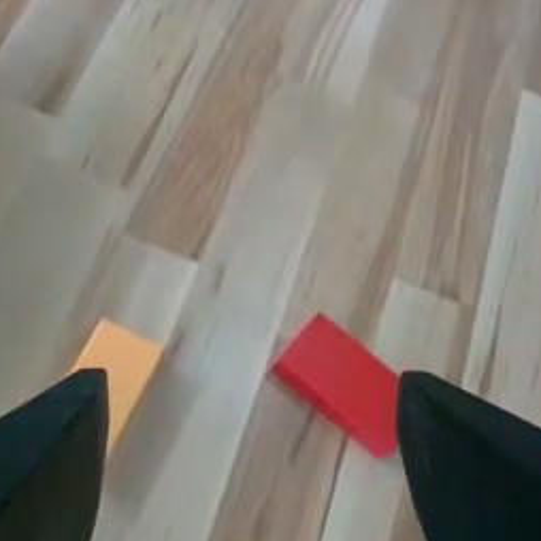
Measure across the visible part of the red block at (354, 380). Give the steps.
Actual size ≈ 3.2 cm
Edges: (327, 414), (374, 356)
Size in the image = √((374 - 327)² + (414 - 356)²) = 75 px
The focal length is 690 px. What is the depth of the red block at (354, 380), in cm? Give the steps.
Distance from the camera = focal length × actual size / size in the image = 690 × 3.2 / 75 = 29.4 cm
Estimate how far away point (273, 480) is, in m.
0.282
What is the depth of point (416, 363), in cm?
31.1
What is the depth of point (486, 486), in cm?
8.1
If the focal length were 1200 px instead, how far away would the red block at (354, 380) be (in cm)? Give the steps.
Distance from the camera = focal length × actual size / size in the image = 1200 × 3.2 / 75 = 51.2 cm
